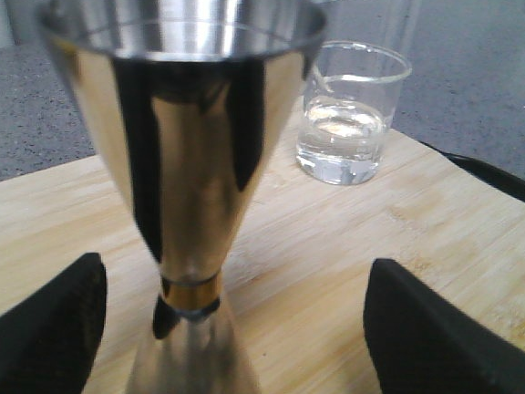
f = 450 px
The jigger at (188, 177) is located 5.4 cm from the end effector's fingertips.
